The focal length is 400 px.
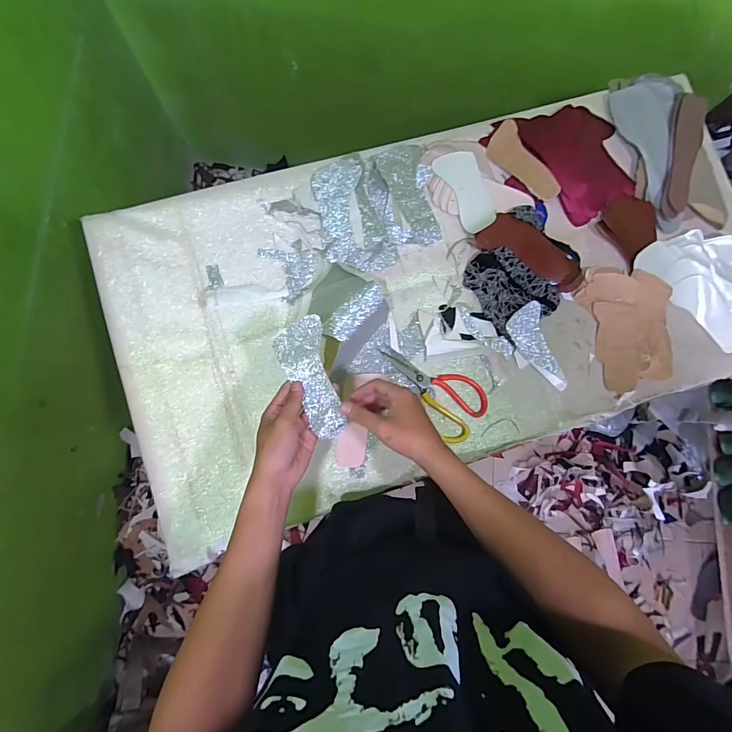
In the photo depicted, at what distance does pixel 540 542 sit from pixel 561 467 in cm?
121.1

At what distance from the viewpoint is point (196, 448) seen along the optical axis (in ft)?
2.14

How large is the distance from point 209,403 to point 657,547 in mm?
1674

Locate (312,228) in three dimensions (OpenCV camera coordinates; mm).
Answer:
(-96, -248, 714)

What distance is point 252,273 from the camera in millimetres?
702

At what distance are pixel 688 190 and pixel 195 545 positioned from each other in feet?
3.56

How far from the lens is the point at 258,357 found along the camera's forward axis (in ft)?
2.25

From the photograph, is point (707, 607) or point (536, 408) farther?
point (707, 607)

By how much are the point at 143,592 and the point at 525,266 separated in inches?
57.50

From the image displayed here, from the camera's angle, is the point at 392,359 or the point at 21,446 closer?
the point at 392,359

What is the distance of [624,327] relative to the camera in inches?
28.16

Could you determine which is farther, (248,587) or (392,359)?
(392,359)

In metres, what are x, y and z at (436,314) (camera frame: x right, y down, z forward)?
(0.127, -0.094, 0.716)

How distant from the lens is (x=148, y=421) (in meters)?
0.64

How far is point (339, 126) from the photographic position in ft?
4.14

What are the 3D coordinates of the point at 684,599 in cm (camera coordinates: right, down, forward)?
(116.3, 85.3, 144.6)

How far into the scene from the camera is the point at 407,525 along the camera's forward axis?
48.3 centimetres

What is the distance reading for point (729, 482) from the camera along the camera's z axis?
120.8 cm

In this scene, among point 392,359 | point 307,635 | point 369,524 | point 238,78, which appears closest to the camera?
point 307,635

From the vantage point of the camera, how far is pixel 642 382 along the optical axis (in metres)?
0.71

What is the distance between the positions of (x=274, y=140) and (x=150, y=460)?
1180mm

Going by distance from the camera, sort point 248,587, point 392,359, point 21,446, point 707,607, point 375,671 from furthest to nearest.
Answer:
point 707,607 → point 21,446 → point 392,359 → point 248,587 → point 375,671

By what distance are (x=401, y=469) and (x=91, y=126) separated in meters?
1.03
